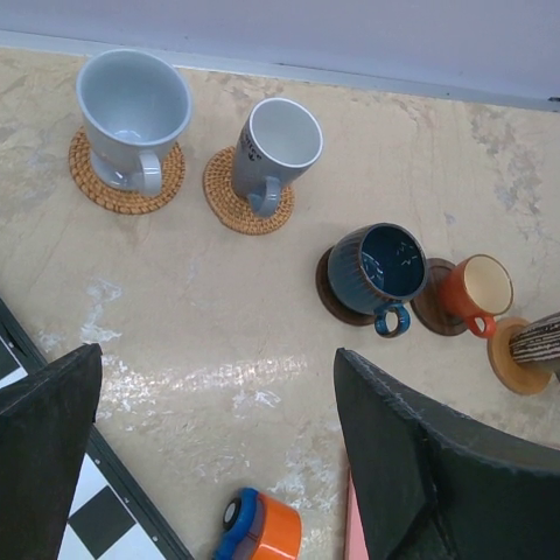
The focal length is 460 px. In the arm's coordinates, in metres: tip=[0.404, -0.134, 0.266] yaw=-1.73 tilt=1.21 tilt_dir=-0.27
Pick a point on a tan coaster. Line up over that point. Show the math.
Tan coaster: pixel (119, 201)
Going straight down, the gripper lands at: (136, 413)
Error right in the image ~ -0.031 m
Error up in the image ~ 0.185 m
Image right, in the arm's axes = (cos(yaw), sin(yaw)) = (cos(-1.73), sin(-1.73)) = (-0.159, -0.987)
Image up, in the arm's axes = (-sin(yaw), cos(yaw)) = (0.987, -0.159)
Move = error right * image right + error up * image up = -0.031 * (-0.159, -0.987) + 0.185 * (0.987, -0.159) = (0.188, 0.001) m
Goal = tip + move = (0.404, -0.134) + (0.188, 0.001) = (0.592, -0.133) m
Length of the move = sqrt(0.188**2 + 0.001**2) = 0.188 m
Lined up already (within 0.02 m)? 0.188 >= 0.02, so no
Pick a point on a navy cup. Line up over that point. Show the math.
Navy cup: pixel (378, 263)
Going straight down, the gripper lands at: (136, 413)
Error right in the image ~ 0.231 m
Error up in the image ~ 0.155 m
Image right, in the arm's axes = (cos(yaw), sin(yaw)) = (cos(-1.73), sin(-1.73)) = (-0.159, -0.987)
Image up, in the arm's axes = (-sin(yaw), cos(yaw)) = (0.987, -0.159)
Move = error right * image right + error up * image up = 0.231 * (-0.159, -0.987) + 0.155 * (0.987, -0.159) = (0.116, -0.253) m
Goal = tip + move = (0.404, -0.134) + (0.116, -0.253) = (0.520, -0.387) m
Length of the move = sqrt(0.116**2 + (-0.253)**2) = 0.278 m
Lined up already (within 0.02 m)? 0.278 >= 0.02, so no
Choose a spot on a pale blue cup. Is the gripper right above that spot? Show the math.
Pale blue cup: pixel (134, 98)
Going straight down, the gripper lands at: (136, 413)
Error right in the image ~ -0.030 m
Error up in the image ~ 0.248 m
Image right, in the arm's axes = (cos(yaw), sin(yaw)) = (cos(-1.73), sin(-1.73)) = (-0.159, -0.987)
Image up, in the arm's axes = (-sin(yaw), cos(yaw)) = (0.987, -0.159)
Move = error right * image right + error up * image up = -0.030 * (-0.159, -0.987) + 0.248 * (0.987, -0.159) = (0.250, -0.010) m
Goal = tip + move = (0.404, -0.134) + (0.250, -0.010) = (0.654, -0.144) m
Length of the move = sqrt(0.250**2 + (-0.010)**2) = 0.250 m
Lined up (within 0.02 m)? 0.250 >= 0.02, so no
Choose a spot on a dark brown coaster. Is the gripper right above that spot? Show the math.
Dark brown coaster: pixel (442, 323)
Going straight down, the gripper lands at: (136, 413)
Error right in the image ~ 0.320 m
Error up in the image ~ 0.102 m
Image right, in the arm's axes = (cos(yaw), sin(yaw)) = (cos(-1.73), sin(-1.73)) = (-0.159, -0.987)
Image up, in the arm's axes = (-sin(yaw), cos(yaw)) = (0.987, -0.159)
Move = error right * image right + error up * image up = 0.320 * (-0.159, -0.987) + 0.102 * (0.987, -0.159) = (0.050, -0.332) m
Goal = tip + move = (0.404, -0.134) + (0.050, -0.332) = (0.454, -0.466) m
Length of the move = sqrt(0.050**2 + (-0.332)**2) = 0.336 m
Lined up (within 0.02 m)? 0.336 >= 0.02, so no
